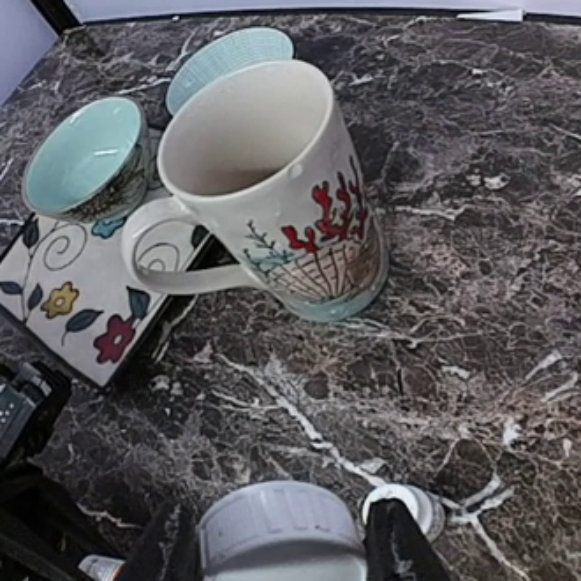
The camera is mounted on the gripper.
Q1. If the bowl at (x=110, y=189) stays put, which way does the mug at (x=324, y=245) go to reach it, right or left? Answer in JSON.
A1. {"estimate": "left"}

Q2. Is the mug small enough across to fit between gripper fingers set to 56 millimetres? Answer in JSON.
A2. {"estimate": false}

